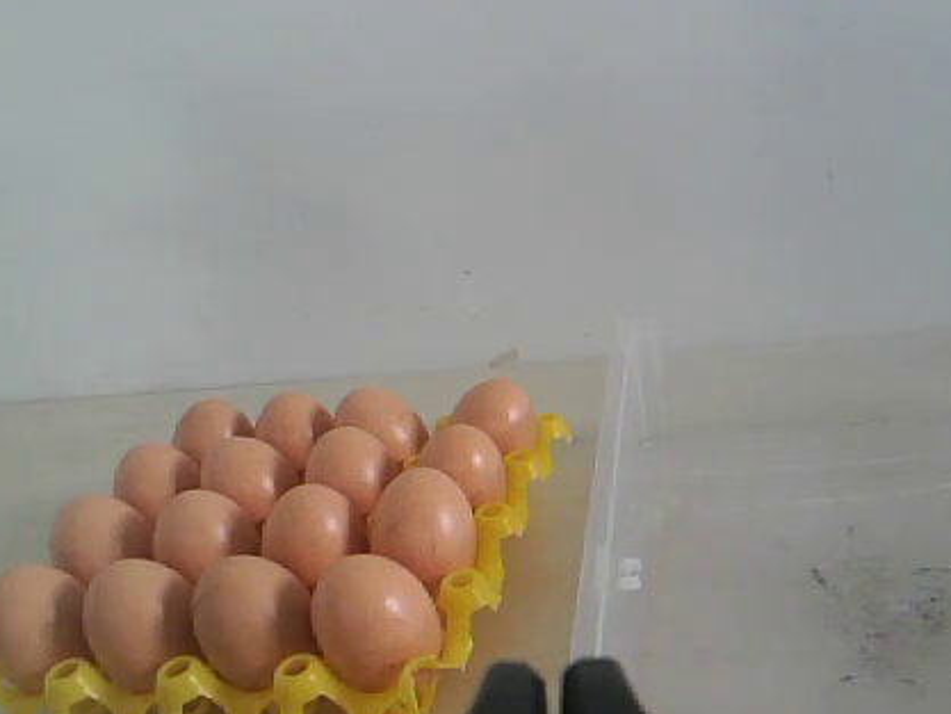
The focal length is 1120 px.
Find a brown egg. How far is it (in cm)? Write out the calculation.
Location: (375, 621)
Opposite edges: (332, 566), (405, 665)
Apparent size = √((405 − 332)² + (665 − 566)²) = 123 px
Actual size ≈ 4.6 cm
Distance = focal length × actual size / apparent size = 1120 × 4.6 / 123 = 41.9 cm
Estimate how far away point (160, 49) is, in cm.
66.0
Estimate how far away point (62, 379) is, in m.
0.807
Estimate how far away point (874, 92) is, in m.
0.597
